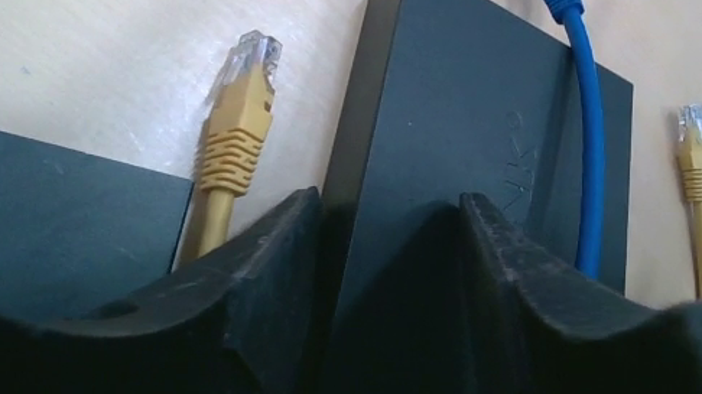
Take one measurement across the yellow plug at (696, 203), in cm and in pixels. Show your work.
Physical size ≈ 7.5 cm
Edge pixels: (696, 106), (696, 280)
Size in pixels = 280 - 106 = 174 px
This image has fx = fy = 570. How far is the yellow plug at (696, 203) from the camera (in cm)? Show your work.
Distance = focal length · physical size / size in pixels = 570 · 7.5 / 174 = 24.6 cm
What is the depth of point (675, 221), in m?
0.224
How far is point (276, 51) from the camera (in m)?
0.141
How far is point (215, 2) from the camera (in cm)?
13.8
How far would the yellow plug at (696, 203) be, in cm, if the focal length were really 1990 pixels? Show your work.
Distance = focal length · physical size / size in pixels = 1990 · 7.5 / 174 = 85.8 cm
